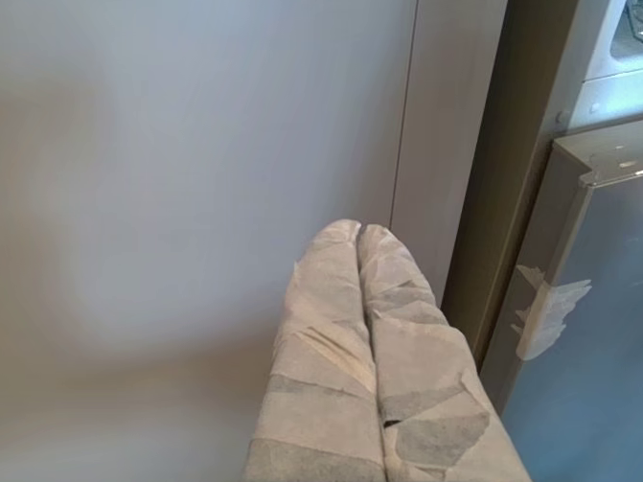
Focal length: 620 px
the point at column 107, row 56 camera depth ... 31.9 centimeters
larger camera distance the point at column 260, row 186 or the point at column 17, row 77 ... The point at column 260, row 186
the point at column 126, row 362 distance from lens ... 46.6 centimeters
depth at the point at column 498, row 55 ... 45.6 centimeters
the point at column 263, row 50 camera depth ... 35.2 centimeters
